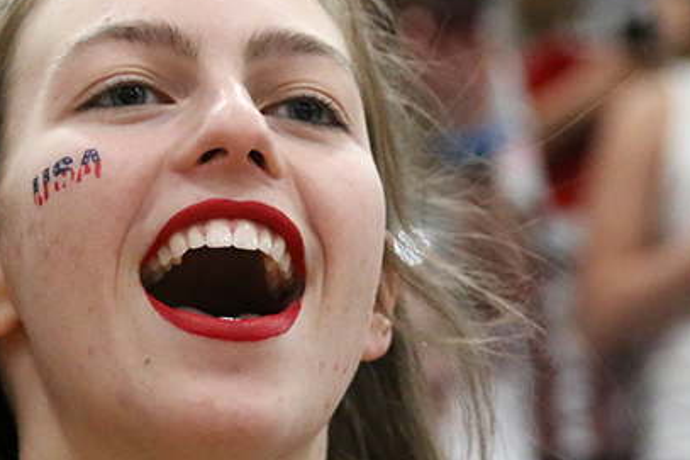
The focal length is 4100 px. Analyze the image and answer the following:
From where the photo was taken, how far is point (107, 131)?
3456 mm

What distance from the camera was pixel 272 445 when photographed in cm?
329

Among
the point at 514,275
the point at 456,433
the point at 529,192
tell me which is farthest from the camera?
the point at 529,192

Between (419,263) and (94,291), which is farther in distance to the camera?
(419,263)

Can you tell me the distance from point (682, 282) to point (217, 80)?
12.5ft

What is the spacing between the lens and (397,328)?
161 inches

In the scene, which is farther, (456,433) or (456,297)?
(456,433)

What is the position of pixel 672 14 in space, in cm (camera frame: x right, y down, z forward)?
(66, -44, 835)

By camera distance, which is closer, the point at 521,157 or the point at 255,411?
the point at 255,411

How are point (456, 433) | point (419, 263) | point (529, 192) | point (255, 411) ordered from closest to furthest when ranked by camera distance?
1. point (255, 411)
2. point (419, 263)
3. point (456, 433)
4. point (529, 192)

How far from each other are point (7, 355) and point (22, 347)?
62 millimetres

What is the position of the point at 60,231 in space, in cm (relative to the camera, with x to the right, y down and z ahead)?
(-24, 0, 339)

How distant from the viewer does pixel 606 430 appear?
723cm

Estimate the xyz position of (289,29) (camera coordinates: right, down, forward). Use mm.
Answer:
(-50, -178, 3651)

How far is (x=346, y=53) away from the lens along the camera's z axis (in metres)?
3.85

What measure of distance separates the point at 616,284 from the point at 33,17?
11.9 ft

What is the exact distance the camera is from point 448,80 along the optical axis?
7065mm

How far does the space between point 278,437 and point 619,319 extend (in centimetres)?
404

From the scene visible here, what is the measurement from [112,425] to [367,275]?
0.32 metres

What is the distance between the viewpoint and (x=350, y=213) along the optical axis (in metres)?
3.52

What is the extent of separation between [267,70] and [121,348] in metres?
0.41

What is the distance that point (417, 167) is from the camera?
435cm

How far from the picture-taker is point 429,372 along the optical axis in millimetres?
4745
